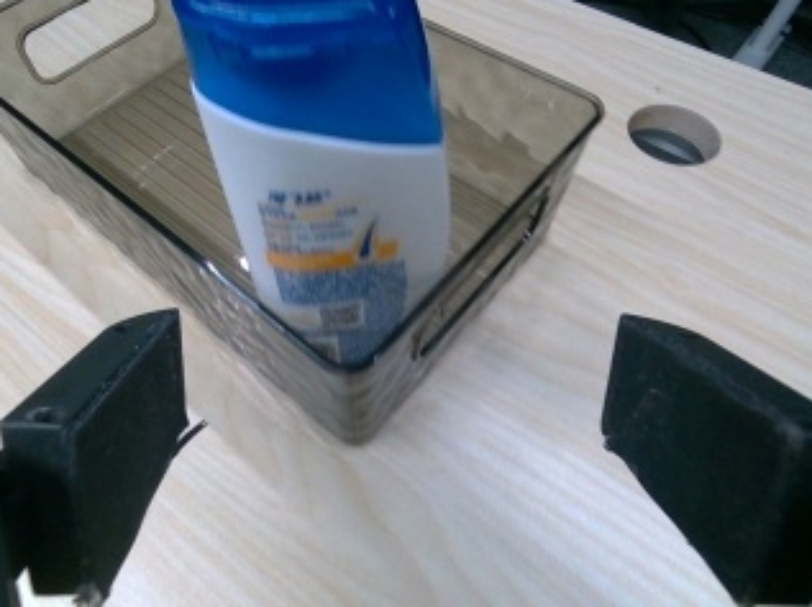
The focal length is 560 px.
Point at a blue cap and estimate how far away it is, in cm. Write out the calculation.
Location: (308, 60)
Edges: (193, 67), (429, 67)
Size in pixels = 429 - 193 = 236 px
Real size ≈ 5.4 cm
Distance from the camera = focal length × real size / size in pixels = 560 × 5.4 / 236 = 12.8 cm
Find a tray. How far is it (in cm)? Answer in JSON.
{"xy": [98, 124], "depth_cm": 32.7}
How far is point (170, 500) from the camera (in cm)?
21.9
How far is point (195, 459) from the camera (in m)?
0.23
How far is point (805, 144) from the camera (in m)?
0.30
